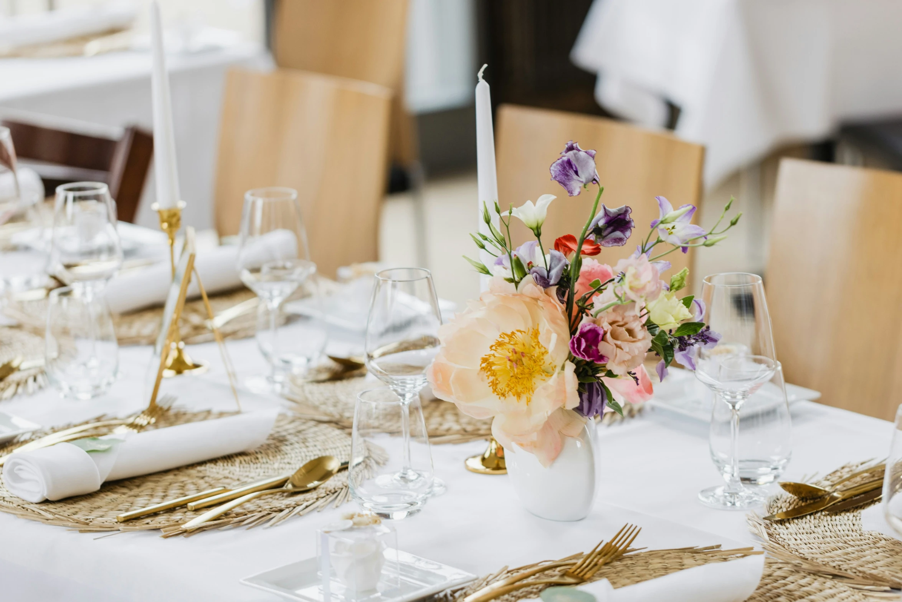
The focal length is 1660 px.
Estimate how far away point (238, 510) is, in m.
1.527
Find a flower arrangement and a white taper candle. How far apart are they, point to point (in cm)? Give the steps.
Flower arrangement: pixel (571, 318), depth ≈ 143.8 cm
White taper candle: pixel (485, 164), depth ≈ 154.8 cm
Difference across the image ≈ 15.9 cm
Depth difference = 154.8 - 143.8 = 11.0 cm
Straight-line distance = √(difference across the image² + depth difference²) = √(15.9² + 11.0²) = 19.3 cm
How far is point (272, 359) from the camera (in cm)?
189.8
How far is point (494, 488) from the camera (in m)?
1.583
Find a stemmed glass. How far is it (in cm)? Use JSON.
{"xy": [739, 379], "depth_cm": 153.7}
